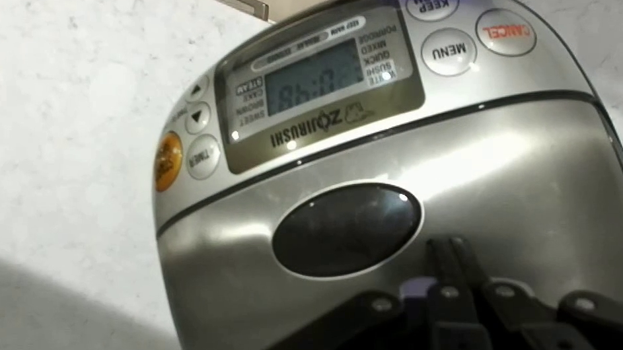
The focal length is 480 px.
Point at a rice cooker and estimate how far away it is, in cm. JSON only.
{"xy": [395, 125], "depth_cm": 17.7}
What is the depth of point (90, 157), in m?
0.41
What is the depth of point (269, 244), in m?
0.19
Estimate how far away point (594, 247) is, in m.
0.17
